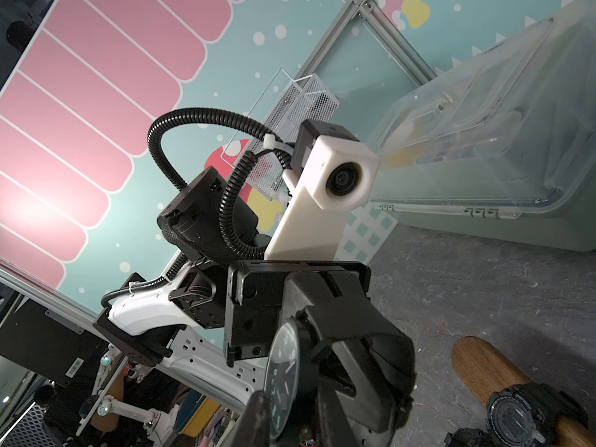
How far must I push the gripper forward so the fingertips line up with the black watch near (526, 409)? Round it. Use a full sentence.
The along-axis distance from the fingertips to the black watch near (526, 409) works out to 10 centimeters.
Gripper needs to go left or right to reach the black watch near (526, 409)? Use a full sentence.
Horizontally, the black watch near (526, 409) is offset from the gripper to the right.
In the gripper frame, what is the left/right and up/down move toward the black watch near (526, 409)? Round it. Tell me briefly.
Shift 20 centimeters to the right and 14 centimeters down.
